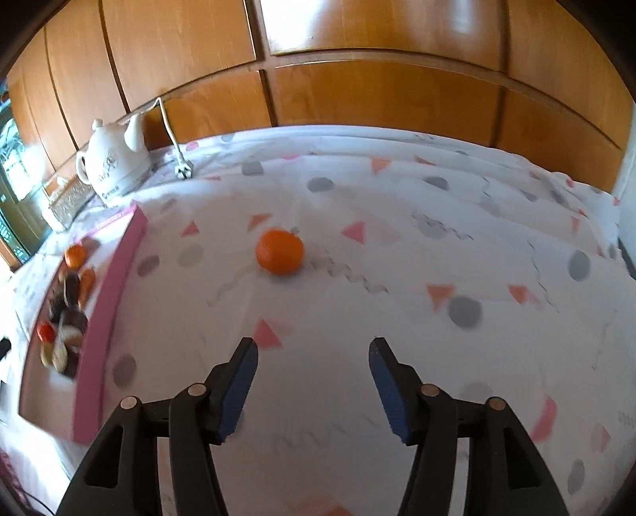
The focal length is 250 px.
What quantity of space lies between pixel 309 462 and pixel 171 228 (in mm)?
283

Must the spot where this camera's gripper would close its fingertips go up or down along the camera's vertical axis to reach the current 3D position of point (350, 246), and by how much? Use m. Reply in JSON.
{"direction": "up", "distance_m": 0.063}

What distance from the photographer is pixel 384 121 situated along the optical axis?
321 mm

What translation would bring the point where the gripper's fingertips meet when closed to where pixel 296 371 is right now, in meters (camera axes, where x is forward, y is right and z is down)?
(0.019, -0.011, 0.024)

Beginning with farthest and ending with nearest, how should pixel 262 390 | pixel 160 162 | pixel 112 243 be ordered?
pixel 160 162, pixel 112 243, pixel 262 390

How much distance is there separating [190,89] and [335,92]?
280 mm

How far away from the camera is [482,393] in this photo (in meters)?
0.119

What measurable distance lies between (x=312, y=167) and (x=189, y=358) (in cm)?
24.4

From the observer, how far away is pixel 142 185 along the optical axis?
389mm

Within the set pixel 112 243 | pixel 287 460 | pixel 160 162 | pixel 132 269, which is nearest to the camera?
pixel 287 460

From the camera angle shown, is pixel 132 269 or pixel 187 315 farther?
pixel 132 269

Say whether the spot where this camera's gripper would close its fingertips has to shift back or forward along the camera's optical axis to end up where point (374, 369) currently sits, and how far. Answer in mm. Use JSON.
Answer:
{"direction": "back", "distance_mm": 26}

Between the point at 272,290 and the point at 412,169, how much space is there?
0.206m

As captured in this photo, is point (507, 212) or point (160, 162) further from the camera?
point (160, 162)

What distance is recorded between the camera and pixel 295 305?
0.593ft

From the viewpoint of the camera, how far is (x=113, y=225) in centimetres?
26.7

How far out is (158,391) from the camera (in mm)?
141

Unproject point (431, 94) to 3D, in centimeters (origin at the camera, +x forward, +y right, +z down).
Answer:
(26.0, 18.0, -27.7)

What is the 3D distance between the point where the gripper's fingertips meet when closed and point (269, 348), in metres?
0.045

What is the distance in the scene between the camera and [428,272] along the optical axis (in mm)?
185

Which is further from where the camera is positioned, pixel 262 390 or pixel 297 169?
pixel 297 169

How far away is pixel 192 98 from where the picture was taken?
33.7 centimetres

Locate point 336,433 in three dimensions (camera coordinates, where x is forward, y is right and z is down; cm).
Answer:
(12.1, 1.4, 9.1)

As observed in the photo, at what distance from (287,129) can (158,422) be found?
41.8cm

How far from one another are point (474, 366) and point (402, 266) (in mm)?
99

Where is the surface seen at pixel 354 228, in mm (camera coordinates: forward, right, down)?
(226, 40, -46)

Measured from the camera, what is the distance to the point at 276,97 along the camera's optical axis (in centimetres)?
32.9
